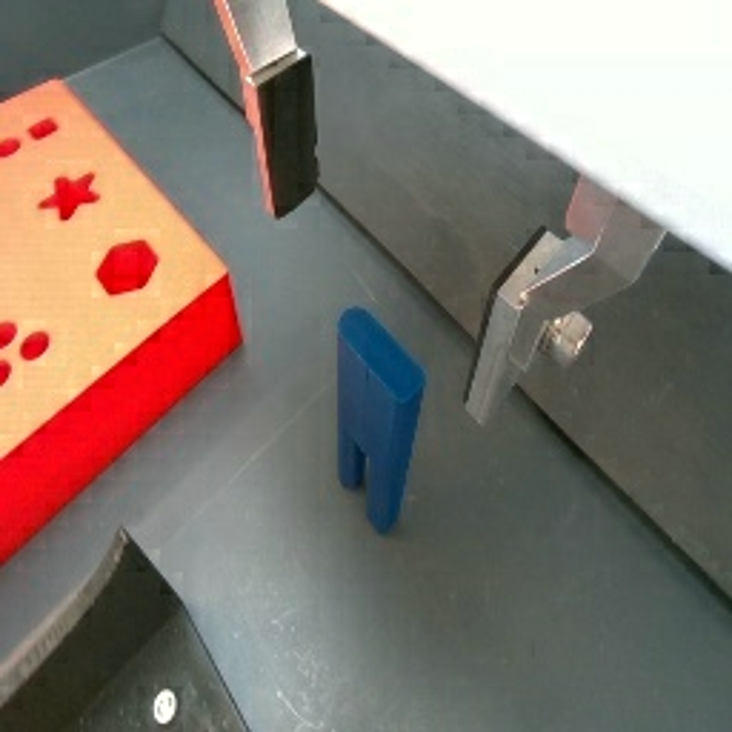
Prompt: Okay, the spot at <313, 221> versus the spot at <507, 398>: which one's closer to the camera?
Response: The spot at <507, 398> is nearer the lens.

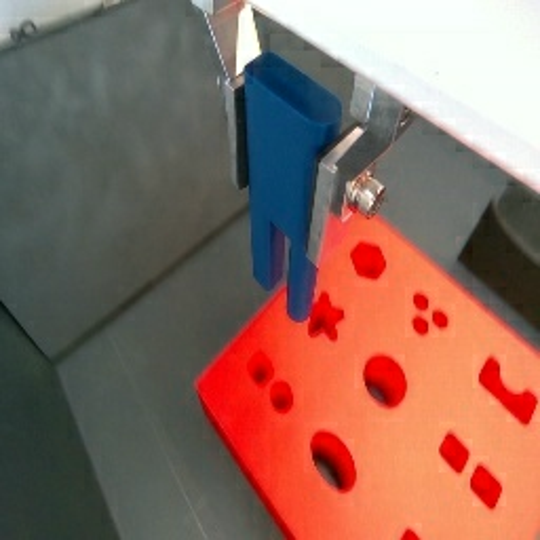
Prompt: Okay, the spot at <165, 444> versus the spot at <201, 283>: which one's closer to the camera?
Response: The spot at <165, 444> is nearer the lens.

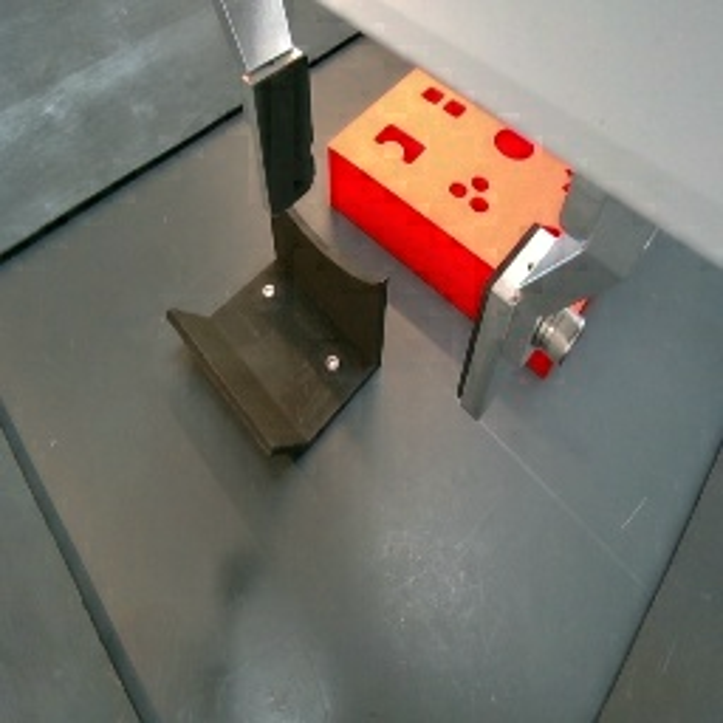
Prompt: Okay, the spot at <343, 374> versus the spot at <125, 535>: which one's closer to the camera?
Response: The spot at <125, 535> is nearer the lens.

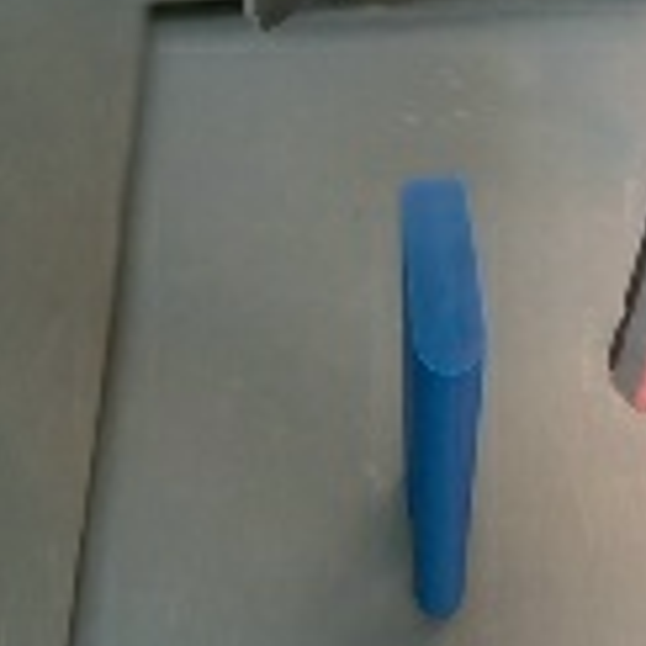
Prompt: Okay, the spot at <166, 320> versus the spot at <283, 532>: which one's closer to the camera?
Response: The spot at <283, 532> is nearer the lens.

